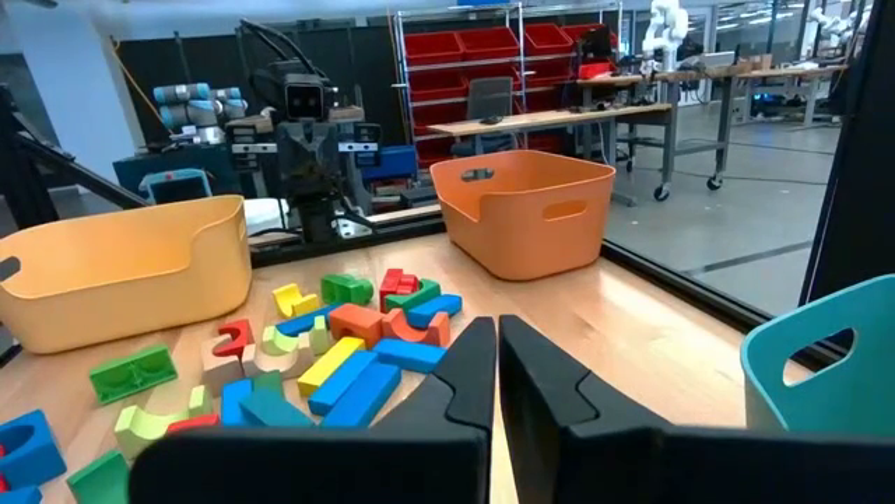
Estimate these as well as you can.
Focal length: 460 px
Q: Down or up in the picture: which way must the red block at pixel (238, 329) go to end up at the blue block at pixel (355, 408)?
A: down
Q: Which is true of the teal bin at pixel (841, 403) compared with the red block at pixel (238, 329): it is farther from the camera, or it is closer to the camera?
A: closer
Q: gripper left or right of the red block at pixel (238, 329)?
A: right
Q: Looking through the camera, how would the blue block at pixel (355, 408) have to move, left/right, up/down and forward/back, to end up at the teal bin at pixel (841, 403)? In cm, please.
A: 28.8 cm right, 3.7 cm up, 10.5 cm back
